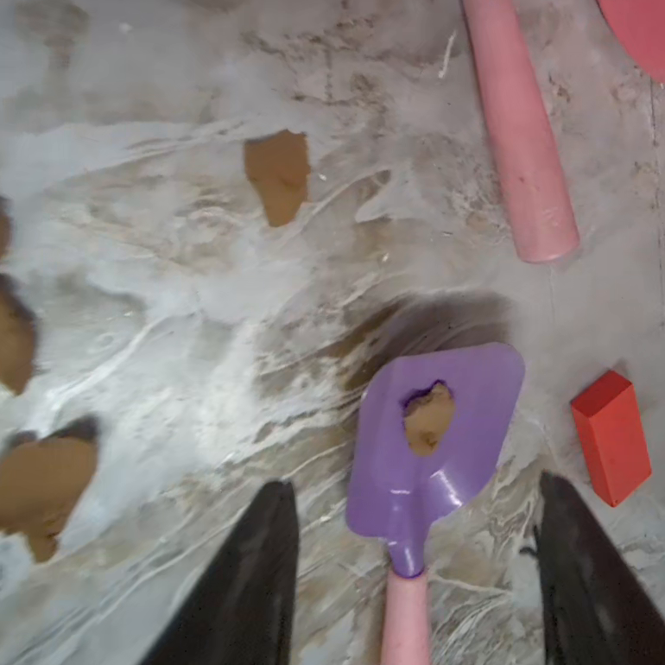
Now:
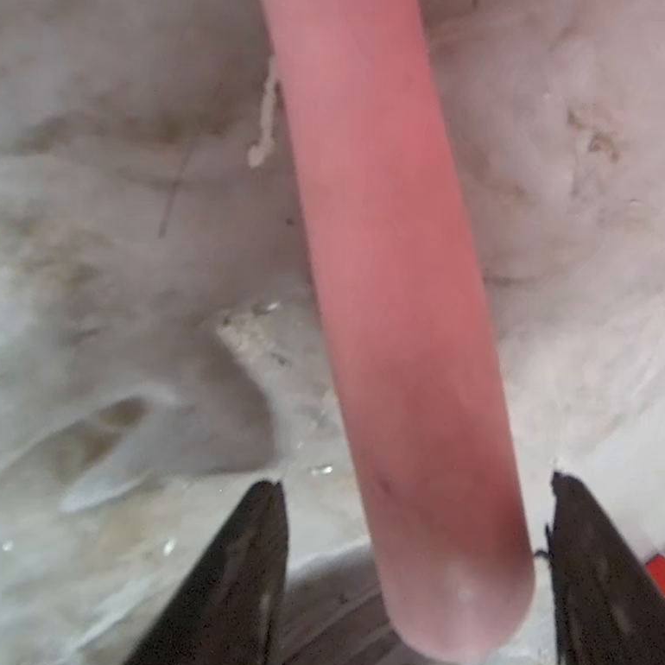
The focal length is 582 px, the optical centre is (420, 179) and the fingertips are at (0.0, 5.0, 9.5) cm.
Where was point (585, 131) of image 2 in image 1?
[555, 86]
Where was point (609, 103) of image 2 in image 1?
[564, 75]
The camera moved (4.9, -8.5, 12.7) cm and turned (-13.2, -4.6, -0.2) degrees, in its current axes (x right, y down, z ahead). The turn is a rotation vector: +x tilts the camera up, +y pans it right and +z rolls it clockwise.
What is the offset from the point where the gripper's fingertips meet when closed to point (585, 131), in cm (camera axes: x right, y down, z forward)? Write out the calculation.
Match in image 1: (555, 86)
Lens distortion: small
Without the rotation = (555, 86) rotated by (13.2, 4.6, 0.2) degrees = (617, -63)
Shift in y = -63 − 131 = -194 px
Pixels from centre = -63 − 179 = -242 px
Depth = (focal length × move down − pixels from centre × move ahead) ÷ shift = (582 × (-8.5) − (-242) × 12.7) ÷ (-194) = (-4947 − (-3073.4)) ÷ (-194) = -1873.6 ÷ (-194) = 9.7 cm
Right of the camera = (x − centre x) × depth ÷ focal length = (585 − 420) × 9.7 ÷ 582 = 2.7 cm
Down from the camera = (y − centre y) × depth ÷ focal length = (131 − 179) × 9.7 ÷ 582 = -0.8 cm
From the fingertips = (right, down, depth) − fingertips = (2.7, -0.8, 9.7) − (0.0, 5.0, 9.5) = (2.7, -5.8, 0.2) cm
Between the fingers? no
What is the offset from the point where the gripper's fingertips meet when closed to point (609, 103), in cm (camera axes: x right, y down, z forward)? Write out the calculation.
Match in image 1: (564, 75)
Lens distortion: small, but non-square pixels can throw off triangulation
Depth ≈ 10.4 cm
Right of the camera = (x − centre x) × depth ÷ focal length = (609 − 420) × 10.4 ÷ 582 = 3.4 cm
Down from the camera = (y − centre y) × depth ÷ focal length = (103 − 179) × 10.4 ÷ 582 = -1.4 cm
From the fingertips = (right, down, depth) − fingertips = (3.4, -1.4, 10.4) − (0.0, 5.0, 9.5) = (3.4, -6.4, 0.9) cm
Between the fingers? no
